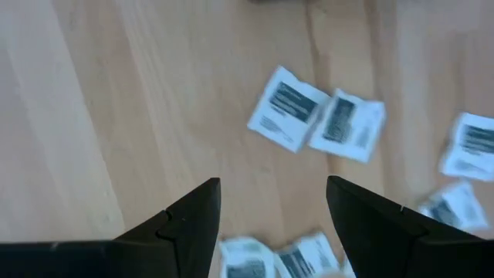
Is the white printed packet at <292, 103> small enough across to fit a 12 cm opening?
Yep.
Distance, the small packet at <467, 161> to the white printed packet at <292, 103>, in cm?
Approximately 16.5 cm.
Report the depth value at the small packet at <467, 161>. Answer in cm.
Approximately 21.7 cm.
